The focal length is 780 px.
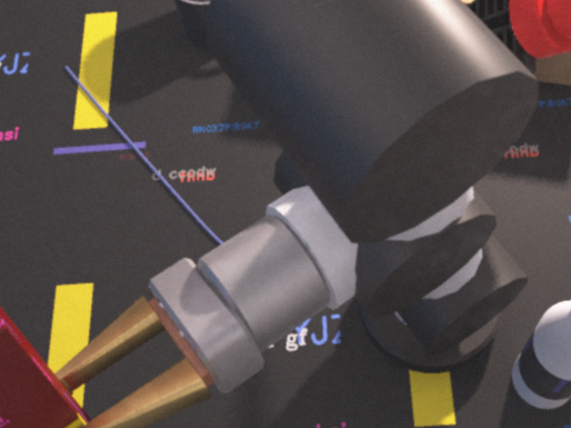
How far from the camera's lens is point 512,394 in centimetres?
73.3

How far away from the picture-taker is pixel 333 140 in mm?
311

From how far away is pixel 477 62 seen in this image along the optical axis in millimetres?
300

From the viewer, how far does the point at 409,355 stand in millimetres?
725

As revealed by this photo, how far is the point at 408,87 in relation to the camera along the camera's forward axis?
294 millimetres

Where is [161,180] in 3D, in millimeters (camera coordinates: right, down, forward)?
(-136, -37, 872)

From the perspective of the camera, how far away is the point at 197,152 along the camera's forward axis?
2.903 feet

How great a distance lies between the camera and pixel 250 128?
891 mm

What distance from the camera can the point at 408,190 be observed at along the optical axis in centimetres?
34.0

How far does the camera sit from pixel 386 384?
0.751 metres

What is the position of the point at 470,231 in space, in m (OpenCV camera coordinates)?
(0.120, 0.012, 0.499)
